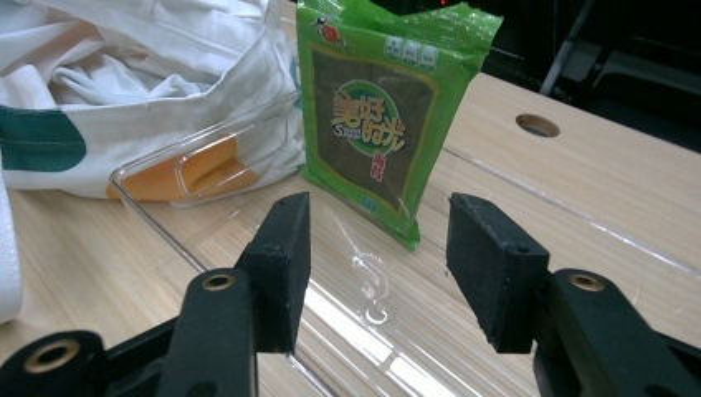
<question>I'm wondering how far pixel (227, 106) is from pixel (435, 316). Give it in metres. Reply in plain English.</question>
<answer>Roughly 0.182 meters in a straight line.</answer>
<question>I'm wondering how far pixel (430, 186) is from pixel (668, 194). Give it in metres. Reply in plain English.</question>
<answer>Roughly 0.233 meters in a straight line.</answer>
<question>I'm wondering how far pixel (268, 318) is from pixel (200, 373). Give it in metres. Reply in plain English.</question>
<answer>Roughly 0.026 meters in a straight line.</answer>
